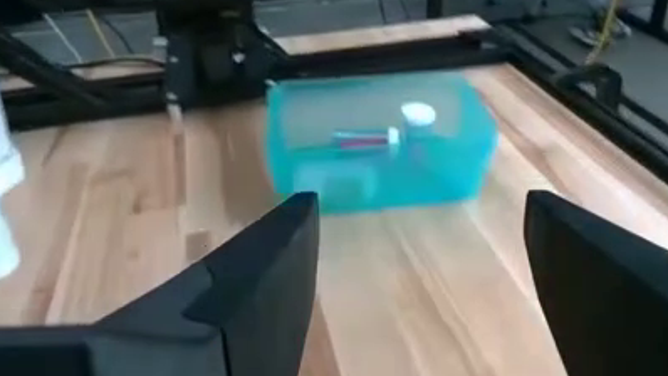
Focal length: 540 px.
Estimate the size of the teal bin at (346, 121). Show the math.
Physical span ~ 17.7 cm
Edge pixels: (267, 150), (496, 136)
Apparent span = sqrt((496 - 267)**2 + (150 - 136)**2) = 229 px
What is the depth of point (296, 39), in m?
0.77
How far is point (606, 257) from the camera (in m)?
0.07
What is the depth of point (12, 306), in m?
0.35
